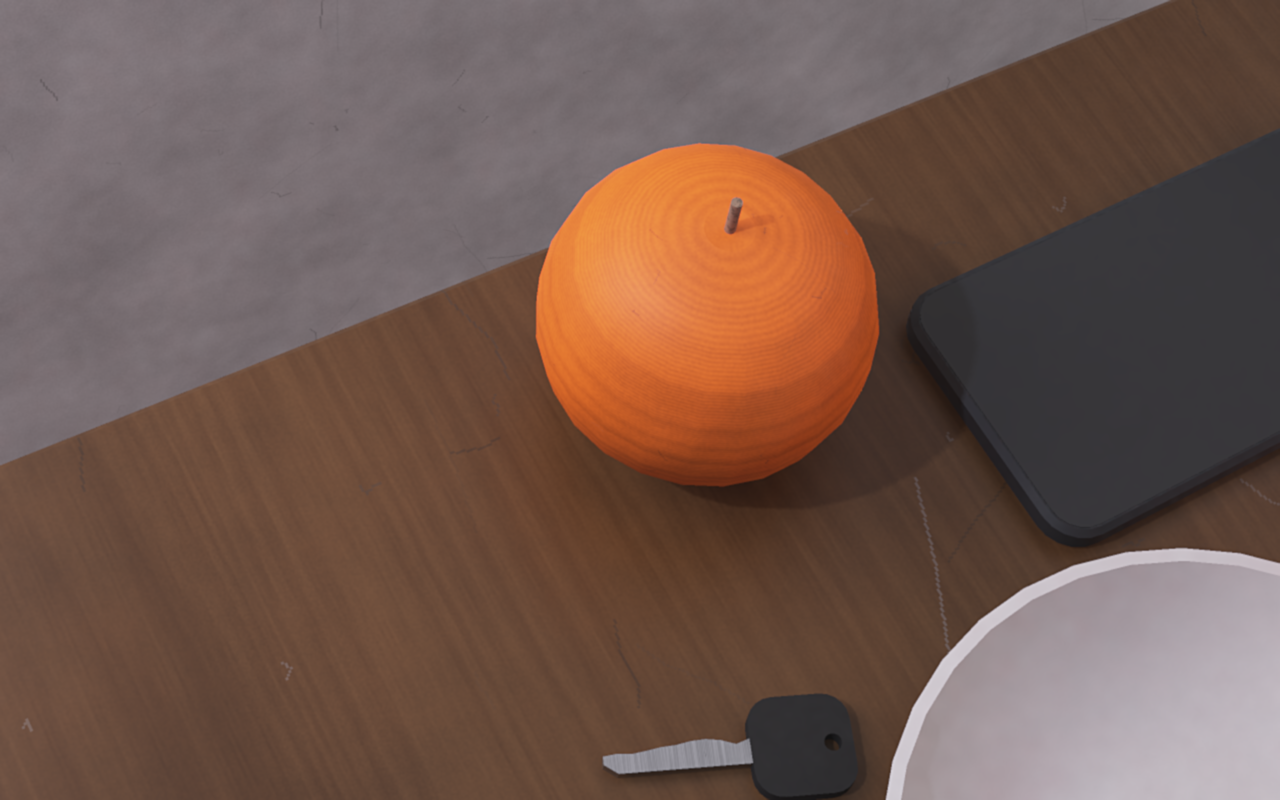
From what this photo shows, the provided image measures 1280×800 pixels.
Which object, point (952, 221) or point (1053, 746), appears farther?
point (952, 221)

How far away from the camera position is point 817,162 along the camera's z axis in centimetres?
56.2

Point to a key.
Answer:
[768,750]

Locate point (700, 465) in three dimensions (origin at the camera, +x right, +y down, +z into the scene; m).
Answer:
(0.013, 0.014, 0.476)

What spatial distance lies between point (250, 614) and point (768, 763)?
0.118 metres

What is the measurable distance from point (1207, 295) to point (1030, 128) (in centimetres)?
6.6

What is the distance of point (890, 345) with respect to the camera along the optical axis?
1.765 ft

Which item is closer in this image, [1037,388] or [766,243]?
[766,243]

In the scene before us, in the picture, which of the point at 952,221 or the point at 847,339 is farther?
the point at 952,221

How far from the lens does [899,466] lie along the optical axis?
1.713 ft

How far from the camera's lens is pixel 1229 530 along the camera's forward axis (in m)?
0.524

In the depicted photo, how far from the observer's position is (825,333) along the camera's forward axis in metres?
0.466

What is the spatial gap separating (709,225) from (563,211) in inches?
22.94

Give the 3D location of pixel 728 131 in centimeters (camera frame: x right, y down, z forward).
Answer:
(4.2, -12.8, 105.8)

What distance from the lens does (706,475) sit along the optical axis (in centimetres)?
48.0

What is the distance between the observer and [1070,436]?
0.522m

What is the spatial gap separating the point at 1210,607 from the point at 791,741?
0.320ft

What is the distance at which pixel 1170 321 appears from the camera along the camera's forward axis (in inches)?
21.28
